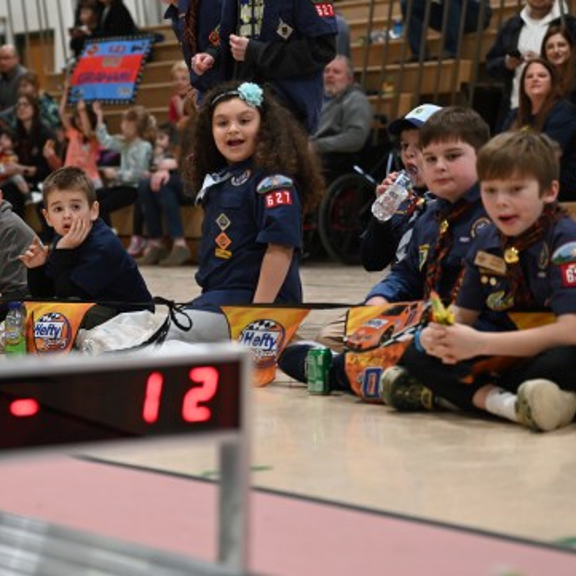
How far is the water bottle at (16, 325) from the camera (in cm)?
543.0
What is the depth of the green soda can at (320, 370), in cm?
455.1
